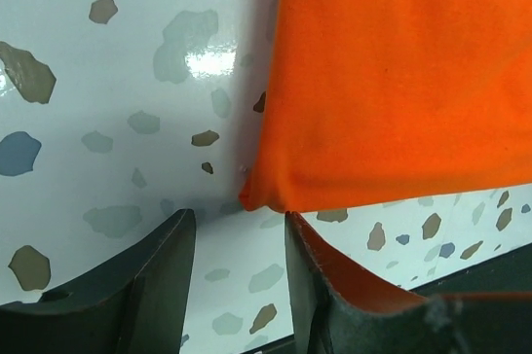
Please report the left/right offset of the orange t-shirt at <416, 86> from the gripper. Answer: right by 0.073m
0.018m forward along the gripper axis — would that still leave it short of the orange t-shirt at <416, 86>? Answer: yes
